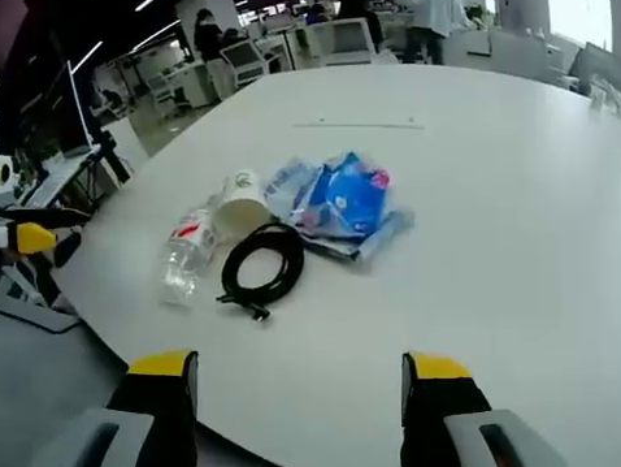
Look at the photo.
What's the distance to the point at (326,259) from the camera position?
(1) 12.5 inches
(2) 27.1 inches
(1)

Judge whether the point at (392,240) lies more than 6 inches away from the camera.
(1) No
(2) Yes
(2)

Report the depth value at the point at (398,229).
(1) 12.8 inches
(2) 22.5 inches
(1)

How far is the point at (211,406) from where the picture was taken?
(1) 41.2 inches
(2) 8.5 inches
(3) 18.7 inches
(2)

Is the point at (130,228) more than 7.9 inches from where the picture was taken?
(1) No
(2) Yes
(2)

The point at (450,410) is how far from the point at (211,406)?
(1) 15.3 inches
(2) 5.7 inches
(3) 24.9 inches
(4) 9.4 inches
(4)

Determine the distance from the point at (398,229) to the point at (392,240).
0.7 inches

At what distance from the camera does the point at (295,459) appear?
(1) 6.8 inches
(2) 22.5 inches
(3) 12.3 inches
(1)

